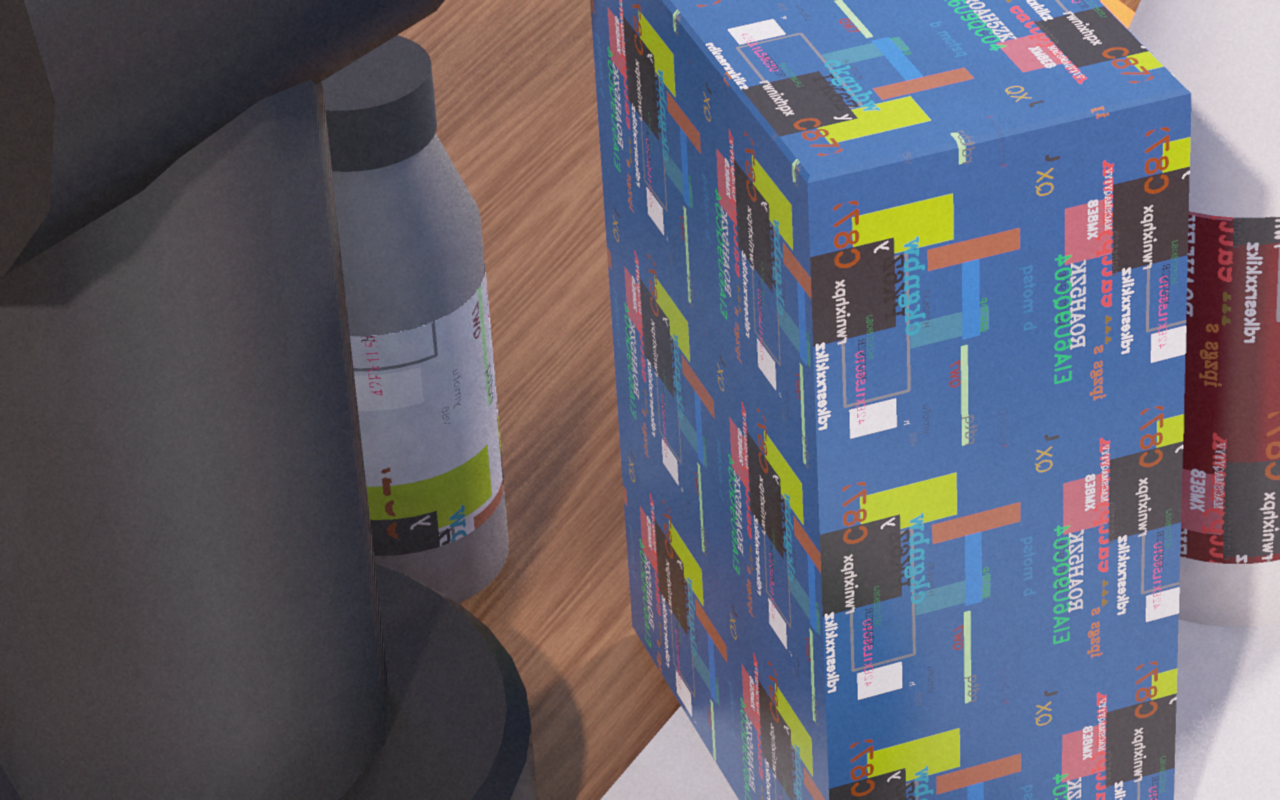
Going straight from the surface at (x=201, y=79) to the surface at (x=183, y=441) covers 71 millimetres.
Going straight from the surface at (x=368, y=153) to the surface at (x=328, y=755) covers 120 millimetres.
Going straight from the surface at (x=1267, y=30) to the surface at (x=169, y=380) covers 210 millimetres.
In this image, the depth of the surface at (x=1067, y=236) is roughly 653 millimetres.
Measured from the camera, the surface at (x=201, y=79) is 607 millimetres away.
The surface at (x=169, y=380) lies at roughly 646 millimetres from the camera.
